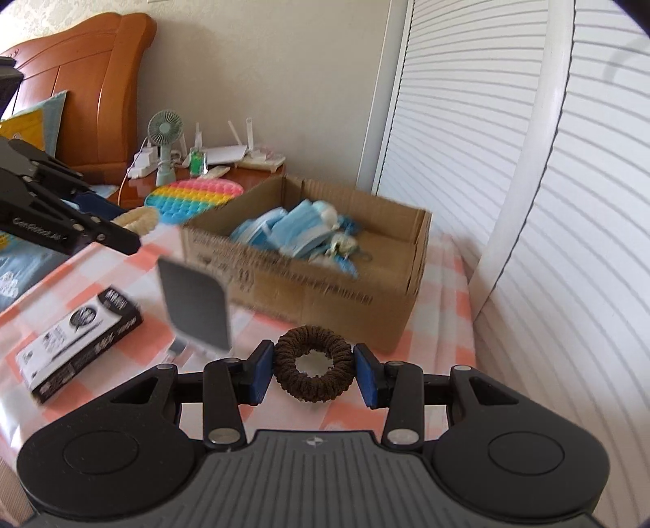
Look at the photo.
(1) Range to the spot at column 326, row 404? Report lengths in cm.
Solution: The camera is 24.0cm from the spot at column 326, row 404.
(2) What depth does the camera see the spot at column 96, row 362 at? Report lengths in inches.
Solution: I'd estimate 9.2in.
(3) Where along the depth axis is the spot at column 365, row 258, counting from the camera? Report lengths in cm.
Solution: About 41.0cm from the camera.
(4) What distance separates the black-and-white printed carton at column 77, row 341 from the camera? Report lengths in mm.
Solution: 223mm or so.
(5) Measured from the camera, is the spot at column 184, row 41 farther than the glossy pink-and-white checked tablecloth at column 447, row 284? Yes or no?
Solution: Yes.
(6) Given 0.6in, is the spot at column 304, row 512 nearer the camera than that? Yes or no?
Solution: No.
